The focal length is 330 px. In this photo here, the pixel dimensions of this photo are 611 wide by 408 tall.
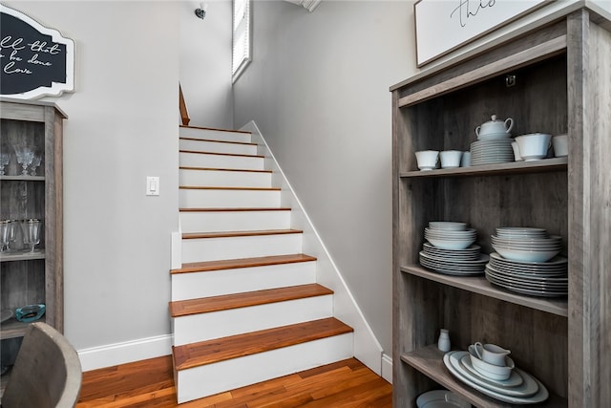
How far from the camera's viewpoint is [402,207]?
1.30 metres

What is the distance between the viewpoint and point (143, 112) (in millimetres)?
1994

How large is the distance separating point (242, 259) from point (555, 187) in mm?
1847

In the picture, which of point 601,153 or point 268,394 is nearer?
point 601,153

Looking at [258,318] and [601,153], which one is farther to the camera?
[258,318]

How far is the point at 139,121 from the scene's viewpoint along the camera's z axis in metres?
1.99

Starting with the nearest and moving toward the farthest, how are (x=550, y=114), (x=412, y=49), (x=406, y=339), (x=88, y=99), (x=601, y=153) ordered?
(x=601, y=153)
(x=550, y=114)
(x=406, y=339)
(x=412, y=49)
(x=88, y=99)

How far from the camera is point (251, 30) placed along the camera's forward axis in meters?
4.05

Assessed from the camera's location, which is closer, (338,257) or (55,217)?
(55,217)

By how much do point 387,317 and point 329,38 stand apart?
186cm

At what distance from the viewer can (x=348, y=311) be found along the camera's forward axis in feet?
6.70

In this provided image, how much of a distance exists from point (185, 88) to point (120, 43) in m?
3.22

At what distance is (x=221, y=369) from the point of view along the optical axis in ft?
5.41

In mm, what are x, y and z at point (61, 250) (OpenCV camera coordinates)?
(-1307, 251, 1753)

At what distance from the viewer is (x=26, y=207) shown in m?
1.76

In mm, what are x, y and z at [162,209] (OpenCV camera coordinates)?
(-897, 36, 2057)

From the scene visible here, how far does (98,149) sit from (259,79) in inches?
93.6

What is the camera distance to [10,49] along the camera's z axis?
1.69 metres

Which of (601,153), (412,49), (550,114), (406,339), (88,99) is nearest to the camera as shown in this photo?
(601,153)

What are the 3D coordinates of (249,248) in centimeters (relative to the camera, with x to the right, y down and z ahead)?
(-41, 33, 240)

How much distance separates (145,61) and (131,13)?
11.0 inches

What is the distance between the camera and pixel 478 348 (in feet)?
3.88

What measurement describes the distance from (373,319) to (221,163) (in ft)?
6.84
